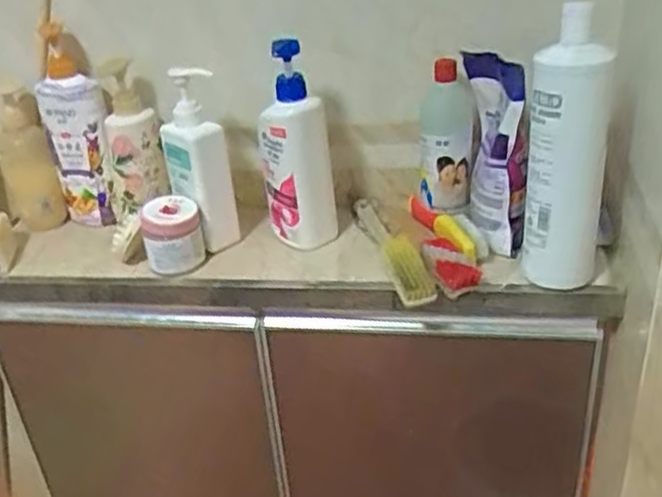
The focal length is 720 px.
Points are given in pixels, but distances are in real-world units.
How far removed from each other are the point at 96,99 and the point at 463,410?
27.80 inches

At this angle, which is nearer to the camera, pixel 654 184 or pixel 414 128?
pixel 654 184

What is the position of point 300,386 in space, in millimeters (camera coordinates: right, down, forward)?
(-52, 233, 1206)

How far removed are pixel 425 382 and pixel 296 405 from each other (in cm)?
23.3

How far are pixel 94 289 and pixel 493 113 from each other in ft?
1.70

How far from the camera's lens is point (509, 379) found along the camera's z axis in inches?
41.64

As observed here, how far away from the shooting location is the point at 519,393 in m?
1.06

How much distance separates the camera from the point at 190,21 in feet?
2.88

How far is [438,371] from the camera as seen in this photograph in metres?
1.11

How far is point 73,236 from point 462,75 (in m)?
0.57

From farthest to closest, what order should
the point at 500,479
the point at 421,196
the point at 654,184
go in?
the point at 500,479
the point at 421,196
the point at 654,184

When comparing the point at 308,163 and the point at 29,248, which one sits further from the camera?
the point at 29,248

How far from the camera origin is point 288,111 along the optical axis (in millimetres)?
829

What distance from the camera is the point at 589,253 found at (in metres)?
0.83

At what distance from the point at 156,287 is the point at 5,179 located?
33.3 centimetres

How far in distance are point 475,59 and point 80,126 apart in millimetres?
506

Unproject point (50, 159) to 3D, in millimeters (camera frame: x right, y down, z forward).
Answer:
(-389, -124, 971)

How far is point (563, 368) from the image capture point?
1006 mm

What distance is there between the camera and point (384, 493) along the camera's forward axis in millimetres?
1210

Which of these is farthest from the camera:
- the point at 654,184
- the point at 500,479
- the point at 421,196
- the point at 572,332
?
the point at 500,479

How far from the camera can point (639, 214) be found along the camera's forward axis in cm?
75.5

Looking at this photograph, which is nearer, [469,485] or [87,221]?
[87,221]

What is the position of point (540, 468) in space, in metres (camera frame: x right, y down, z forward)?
(0.311, 0.328, 1.087)
